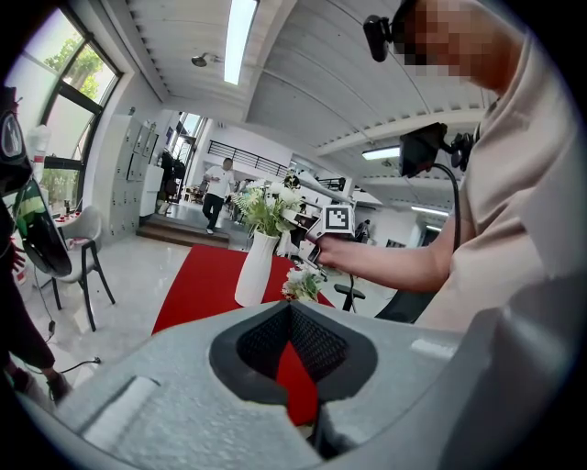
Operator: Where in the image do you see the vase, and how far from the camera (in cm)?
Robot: [253, 271], 38.2 centimetres
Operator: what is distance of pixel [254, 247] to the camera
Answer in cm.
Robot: Roughly 38.4 centimetres
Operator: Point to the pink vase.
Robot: Can't see any pink vase
